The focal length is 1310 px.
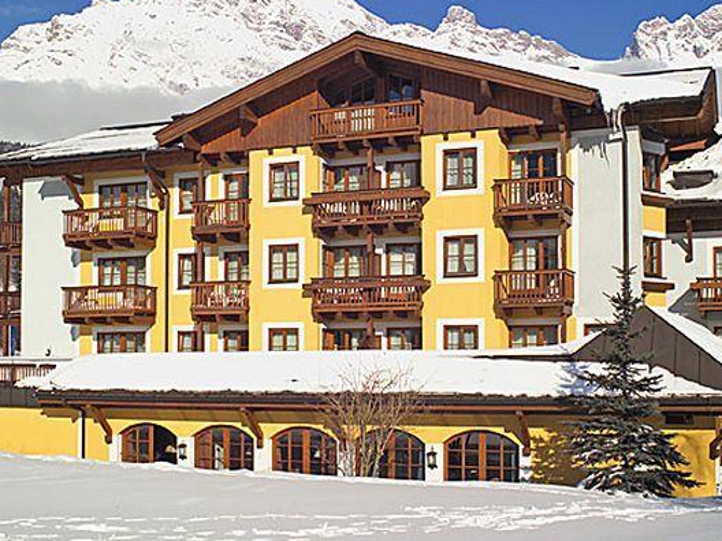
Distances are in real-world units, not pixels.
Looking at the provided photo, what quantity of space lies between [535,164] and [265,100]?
8336mm

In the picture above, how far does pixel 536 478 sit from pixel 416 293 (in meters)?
8.88

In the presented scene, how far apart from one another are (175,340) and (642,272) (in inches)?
568

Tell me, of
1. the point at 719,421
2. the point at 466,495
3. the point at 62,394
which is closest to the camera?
the point at 466,495

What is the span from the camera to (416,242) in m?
37.1

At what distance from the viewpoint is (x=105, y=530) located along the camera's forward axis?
1945cm

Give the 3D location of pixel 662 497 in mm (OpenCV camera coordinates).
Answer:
(5464, 4122, 23942)

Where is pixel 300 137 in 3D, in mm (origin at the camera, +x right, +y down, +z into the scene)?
(-1777, -3891, 38132)

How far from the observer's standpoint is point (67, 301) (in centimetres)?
4131

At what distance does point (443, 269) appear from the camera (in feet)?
119

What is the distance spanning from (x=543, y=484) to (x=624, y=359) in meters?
3.96

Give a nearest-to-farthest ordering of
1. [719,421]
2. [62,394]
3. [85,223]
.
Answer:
[719,421] → [62,394] → [85,223]

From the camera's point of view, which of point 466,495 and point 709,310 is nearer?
point 466,495

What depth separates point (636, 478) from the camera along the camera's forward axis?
82.2 feet

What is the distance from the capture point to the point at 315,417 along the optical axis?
100 feet

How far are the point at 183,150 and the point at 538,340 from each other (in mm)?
12329

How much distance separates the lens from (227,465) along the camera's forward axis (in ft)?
105

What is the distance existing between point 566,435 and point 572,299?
699 centimetres

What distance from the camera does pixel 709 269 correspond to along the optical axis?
39025mm

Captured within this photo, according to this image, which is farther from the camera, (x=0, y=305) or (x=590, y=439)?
(x=0, y=305)

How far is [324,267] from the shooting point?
37985 millimetres

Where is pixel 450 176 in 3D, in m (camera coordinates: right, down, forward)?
(2.49, -2.60, 36.35)
